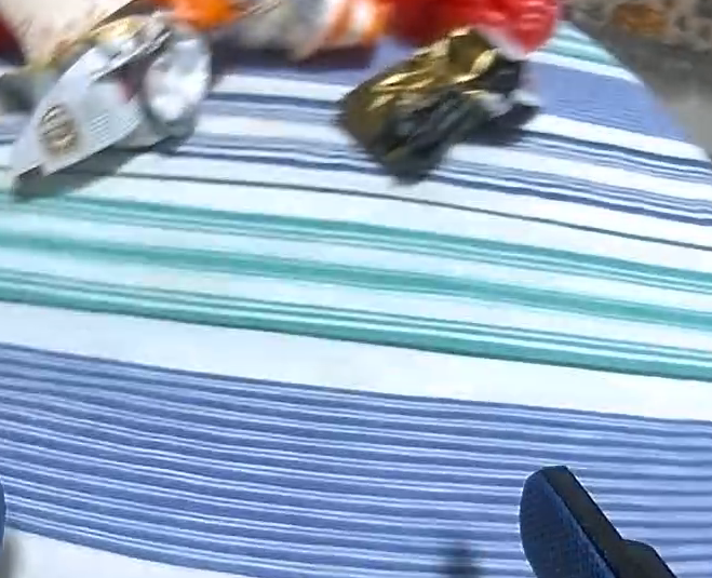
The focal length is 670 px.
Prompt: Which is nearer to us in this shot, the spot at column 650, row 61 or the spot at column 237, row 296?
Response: the spot at column 237, row 296

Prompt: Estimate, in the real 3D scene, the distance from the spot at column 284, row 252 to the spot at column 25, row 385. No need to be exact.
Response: about 3 in

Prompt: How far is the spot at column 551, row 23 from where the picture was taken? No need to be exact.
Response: about 11 in

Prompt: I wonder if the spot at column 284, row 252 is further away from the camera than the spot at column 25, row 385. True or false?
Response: true

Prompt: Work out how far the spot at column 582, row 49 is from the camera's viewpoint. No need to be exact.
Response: about 13 in

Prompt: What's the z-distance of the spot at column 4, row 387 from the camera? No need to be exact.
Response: about 6 in

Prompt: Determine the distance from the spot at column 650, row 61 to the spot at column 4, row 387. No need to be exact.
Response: about 37 in

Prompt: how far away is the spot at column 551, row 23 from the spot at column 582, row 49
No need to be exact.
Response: about 3 in

